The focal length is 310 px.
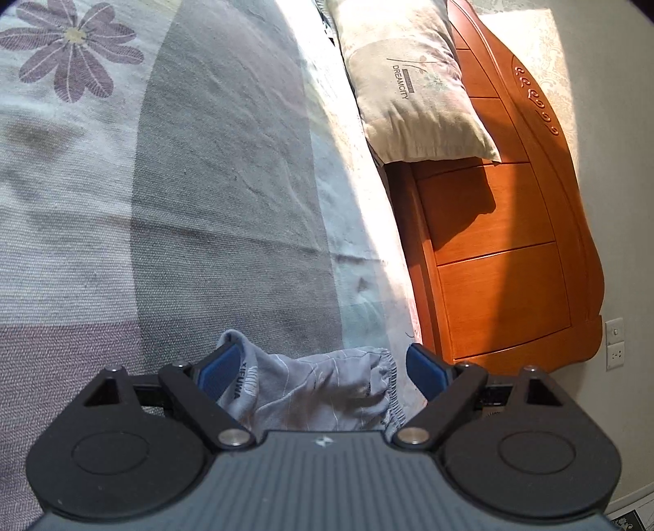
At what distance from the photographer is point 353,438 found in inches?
2.38

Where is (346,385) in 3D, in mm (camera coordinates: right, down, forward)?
(22, 106, 282)

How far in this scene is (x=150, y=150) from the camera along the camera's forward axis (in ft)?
0.494

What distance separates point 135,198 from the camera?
0.139 m

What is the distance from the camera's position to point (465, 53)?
2.692ft

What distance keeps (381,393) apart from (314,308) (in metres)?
0.146

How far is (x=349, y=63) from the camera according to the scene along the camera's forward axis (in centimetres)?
69.9

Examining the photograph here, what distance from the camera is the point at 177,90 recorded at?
173mm

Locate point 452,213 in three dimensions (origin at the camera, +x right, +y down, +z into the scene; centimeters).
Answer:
(35.8, -17.4, 78.3)

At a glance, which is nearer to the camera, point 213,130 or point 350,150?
point 213,130

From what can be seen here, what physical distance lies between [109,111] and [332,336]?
0.919 ft

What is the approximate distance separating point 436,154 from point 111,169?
73.8cm

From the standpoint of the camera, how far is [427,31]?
2.000 feet

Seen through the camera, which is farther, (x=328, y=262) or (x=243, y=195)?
(x=328, y=262)

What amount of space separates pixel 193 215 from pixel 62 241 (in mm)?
89

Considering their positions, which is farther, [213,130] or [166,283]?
[213,130]

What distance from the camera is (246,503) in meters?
0.040

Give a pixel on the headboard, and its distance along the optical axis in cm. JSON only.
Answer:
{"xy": [502, 228], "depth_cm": 74.2}
